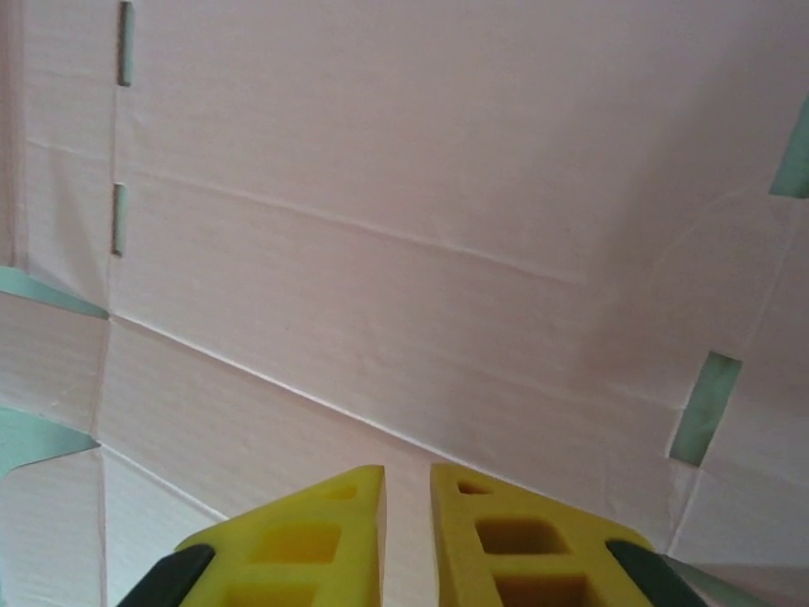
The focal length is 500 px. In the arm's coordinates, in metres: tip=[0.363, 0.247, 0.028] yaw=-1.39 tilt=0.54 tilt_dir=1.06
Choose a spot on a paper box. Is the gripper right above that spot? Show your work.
Paper box: pixel (443, 190)
Spot straight below the gripper: (436, 458)
Offset right in the image ~ 0.002 m
Offset up in the image ~ 0.056 m
Image right, in the arm's axes = (cos(yaw), sin(yaw)) = (cos(-1.39), sin(-1.39)) = (0.180, -0.984)
Image up, in the arm's axes = (-sin(yaw), cos(yaw)) = (0.984, 0.180)
Move = offset right * image right + offset up * image up = 0.002 * (0.180, -0.984) + 0.056 * (0.984, 0.180) = (0.055, 0.008) m
Goal = tip + move = (0.363, 0.247) + (0.055, 0.008) = (0.418, 0.255) m
Distance to move = sqrt(0.055**2 + 0.008**2) = 0.056 m
Lined up (within 0.02 m)? 0.056 >= 0.02, so no
